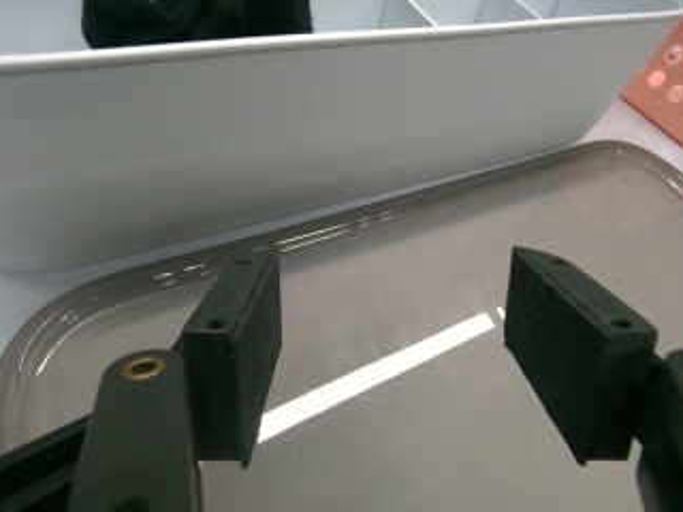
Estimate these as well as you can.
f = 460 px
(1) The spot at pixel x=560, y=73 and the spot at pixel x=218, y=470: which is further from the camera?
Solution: the spot at pixel x=560, y=73
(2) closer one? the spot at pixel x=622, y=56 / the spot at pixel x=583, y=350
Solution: the spot at pixel x=583, y=350
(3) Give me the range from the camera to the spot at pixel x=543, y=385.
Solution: about 8.6 cm
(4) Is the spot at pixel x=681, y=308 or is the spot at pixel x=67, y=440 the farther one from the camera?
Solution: the spot at pixel x=681, y=308
